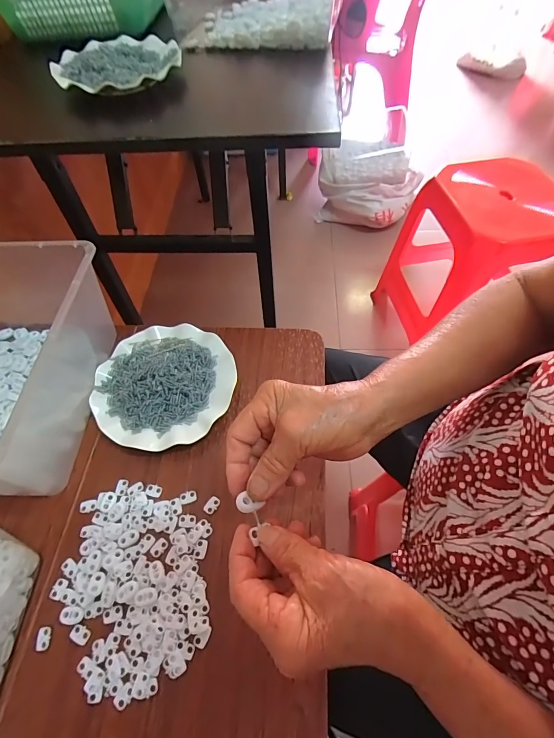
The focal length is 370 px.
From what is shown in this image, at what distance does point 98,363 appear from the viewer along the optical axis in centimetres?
51.4

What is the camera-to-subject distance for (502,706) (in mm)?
190

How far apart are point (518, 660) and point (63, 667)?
14.89 inches

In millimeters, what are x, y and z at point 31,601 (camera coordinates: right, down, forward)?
(-250, 237, 378)

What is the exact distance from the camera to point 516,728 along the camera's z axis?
0.186 metres

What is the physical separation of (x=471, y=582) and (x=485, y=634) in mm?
33

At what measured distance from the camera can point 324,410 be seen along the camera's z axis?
25.2cm

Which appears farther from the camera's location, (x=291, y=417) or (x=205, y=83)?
(x=205, y=83)

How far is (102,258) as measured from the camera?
30.33 inches

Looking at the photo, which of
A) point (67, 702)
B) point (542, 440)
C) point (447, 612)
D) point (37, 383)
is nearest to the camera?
point (542, 440)

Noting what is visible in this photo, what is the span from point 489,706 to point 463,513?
0.118m

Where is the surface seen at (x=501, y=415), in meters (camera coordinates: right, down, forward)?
(0.181, 0.037, 0.299)

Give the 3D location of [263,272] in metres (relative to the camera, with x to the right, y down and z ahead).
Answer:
(-0.027, -0.202, 0.781)

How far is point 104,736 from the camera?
0.318 m

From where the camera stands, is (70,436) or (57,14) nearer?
(70,436)

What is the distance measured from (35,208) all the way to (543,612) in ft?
3.260

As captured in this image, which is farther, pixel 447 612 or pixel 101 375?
pixel 101 375

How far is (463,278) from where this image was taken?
0.813 m

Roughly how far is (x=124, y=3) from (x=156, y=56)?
0.183 meters

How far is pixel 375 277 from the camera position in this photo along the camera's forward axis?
5.054 ft

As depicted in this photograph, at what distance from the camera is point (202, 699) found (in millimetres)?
328

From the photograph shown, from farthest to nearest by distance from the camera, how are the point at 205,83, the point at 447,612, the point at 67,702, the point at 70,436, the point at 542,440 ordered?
the point at 205,83 > the point at 70,436 > the point at 67,702 > the point at 447,612 > the point at 542,440

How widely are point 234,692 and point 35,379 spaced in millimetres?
449
